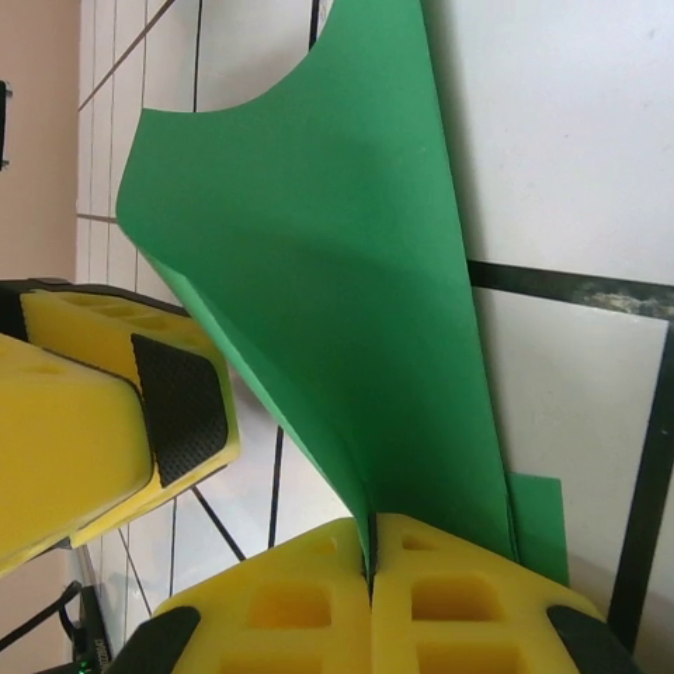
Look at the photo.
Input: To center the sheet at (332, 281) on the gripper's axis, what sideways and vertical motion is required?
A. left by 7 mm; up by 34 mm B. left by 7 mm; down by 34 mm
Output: A
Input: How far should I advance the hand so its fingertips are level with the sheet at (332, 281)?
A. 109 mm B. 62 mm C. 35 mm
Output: C
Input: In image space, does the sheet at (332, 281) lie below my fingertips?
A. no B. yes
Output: A
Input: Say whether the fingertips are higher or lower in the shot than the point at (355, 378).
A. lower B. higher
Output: A
